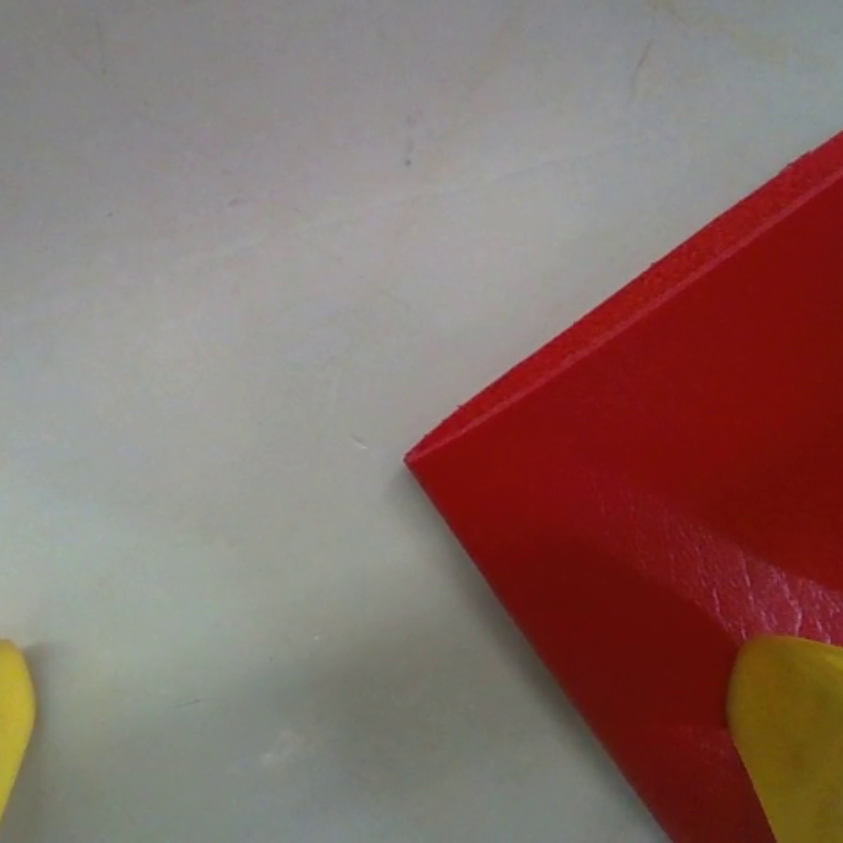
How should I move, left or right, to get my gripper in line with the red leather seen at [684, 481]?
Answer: For the red leather seen at [684, 481], it's right.
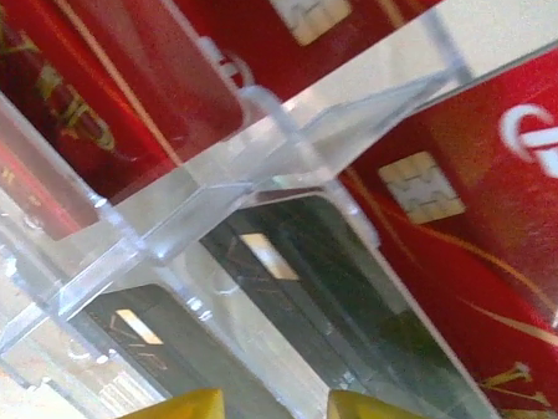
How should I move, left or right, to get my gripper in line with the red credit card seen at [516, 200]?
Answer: For the red credit card seen at [516, 200], it's right.
